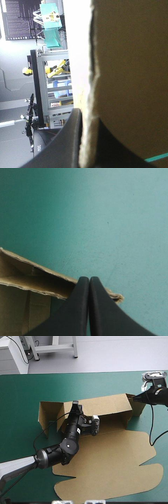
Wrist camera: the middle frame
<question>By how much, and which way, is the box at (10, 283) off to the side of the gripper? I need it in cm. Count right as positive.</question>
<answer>-5.7</answer>
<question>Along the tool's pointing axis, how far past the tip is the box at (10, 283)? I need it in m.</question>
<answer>0.006</answer>
